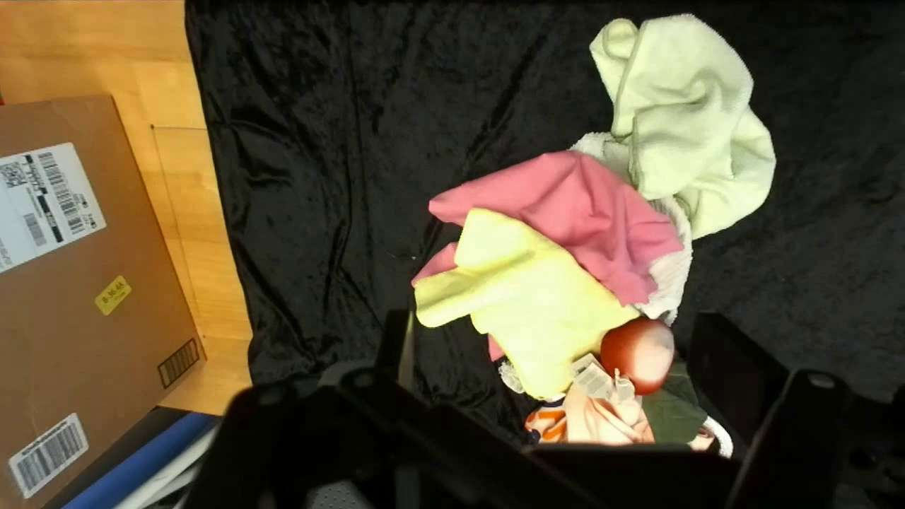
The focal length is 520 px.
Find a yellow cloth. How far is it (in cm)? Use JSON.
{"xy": [535, 302], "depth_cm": 49.4}
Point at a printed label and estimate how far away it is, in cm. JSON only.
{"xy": [51, 214], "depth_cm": 55.9}
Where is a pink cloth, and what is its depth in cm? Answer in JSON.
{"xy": [557, 191], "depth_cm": 47.7}
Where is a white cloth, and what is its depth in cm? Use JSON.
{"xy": [689, 129], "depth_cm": 44.5}
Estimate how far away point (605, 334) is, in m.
0.52
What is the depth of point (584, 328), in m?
0.51
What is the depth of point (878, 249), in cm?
52.6
